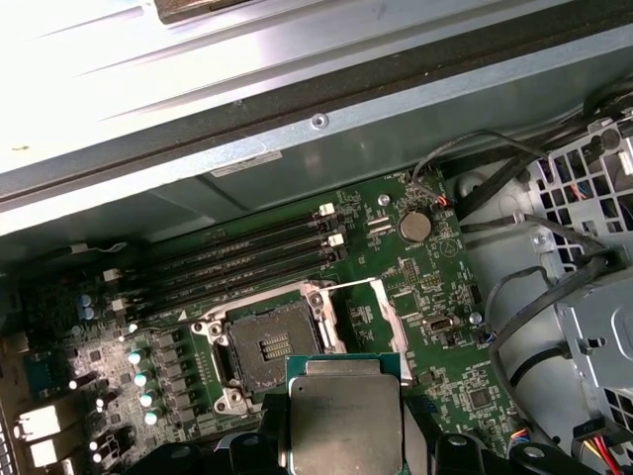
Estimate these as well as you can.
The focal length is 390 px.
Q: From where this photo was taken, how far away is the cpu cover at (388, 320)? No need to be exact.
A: 26 cm
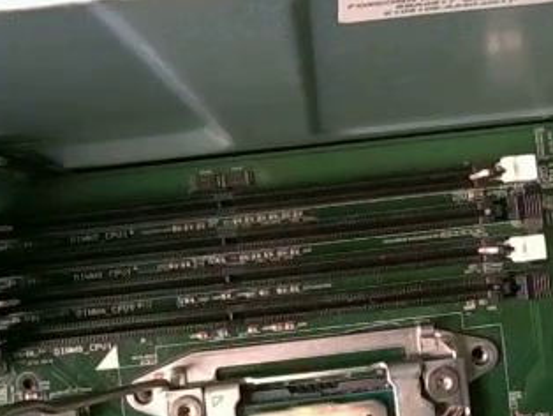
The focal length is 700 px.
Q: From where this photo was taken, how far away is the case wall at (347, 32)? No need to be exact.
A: 10 cm
